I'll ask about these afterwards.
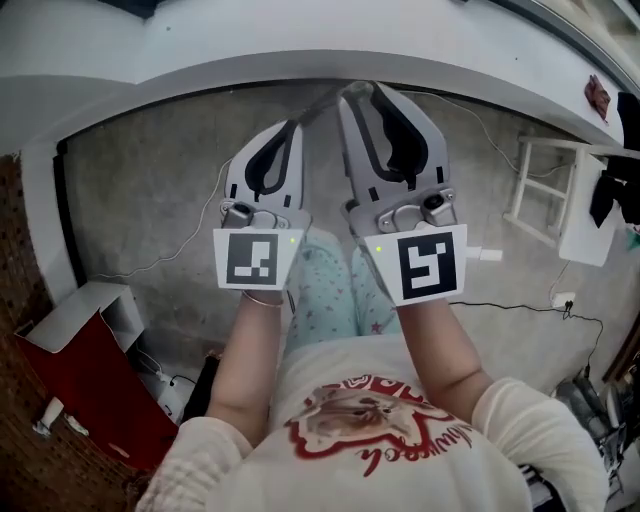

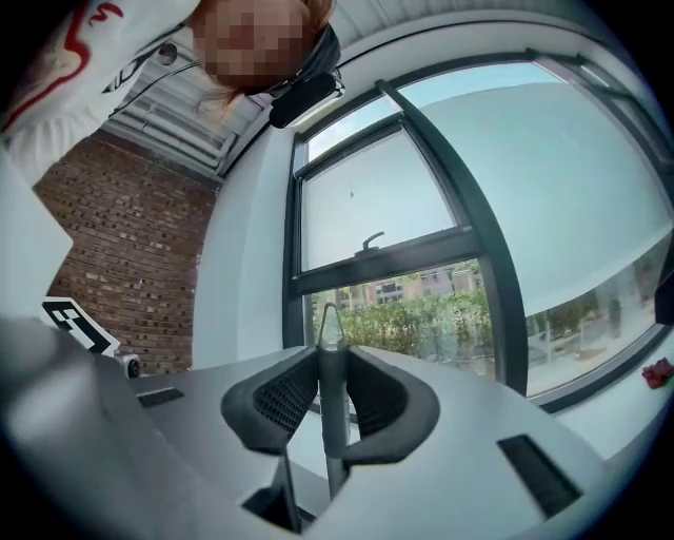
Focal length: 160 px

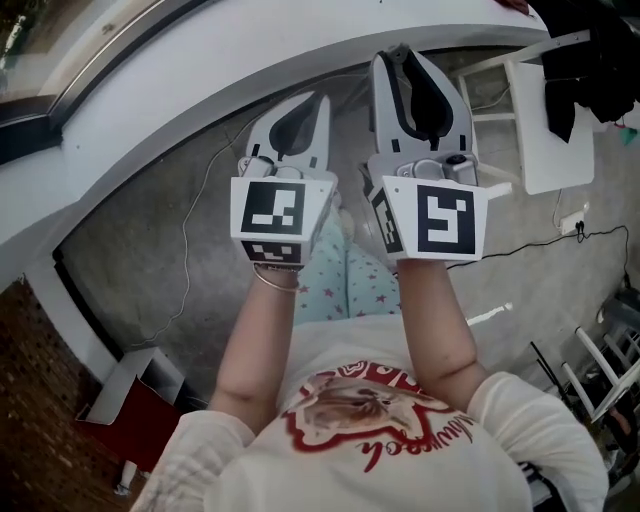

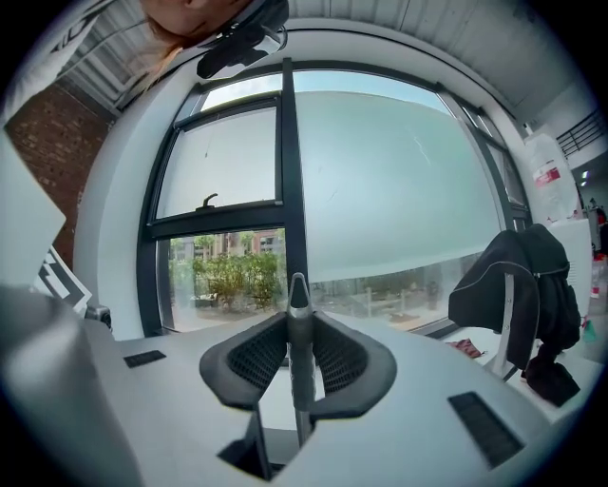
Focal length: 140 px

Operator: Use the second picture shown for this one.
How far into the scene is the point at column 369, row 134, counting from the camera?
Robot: 75.8 cm
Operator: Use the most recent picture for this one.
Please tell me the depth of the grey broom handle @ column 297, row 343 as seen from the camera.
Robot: 9.5 cm
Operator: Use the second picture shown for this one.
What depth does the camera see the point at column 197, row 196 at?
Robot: 130.8 cm
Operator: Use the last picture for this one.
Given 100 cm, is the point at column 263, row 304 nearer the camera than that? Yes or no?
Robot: yes
